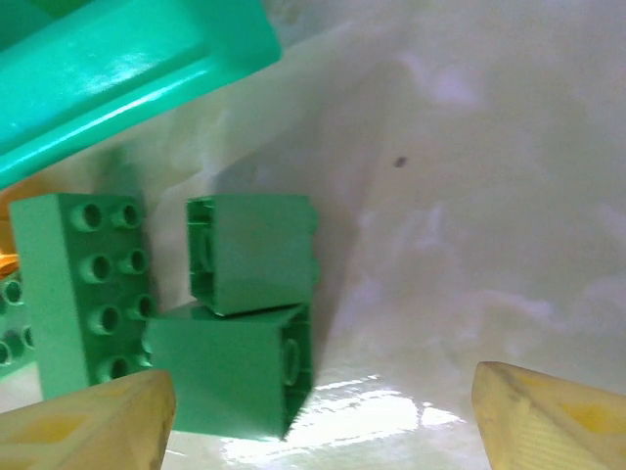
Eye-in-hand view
- Are the camera and the long green brick at (83, 284) separated by more than 5 cm? (Y/N)
- Y
- Need to know the nearer one: the point at (269, 208) or the point at (186, 112).
- the point at (269, 208)
- Is the point at (538, 263) located more distant from the camera compared to the point at (63, 186)? (Y/N)
- N
- Quick check: how far is the long green brick at (83, 284) from the point at (477, 446)? Round it.
- 13 cm
- what depth is the point at (204, 92) at
Round it.
- 10 cm
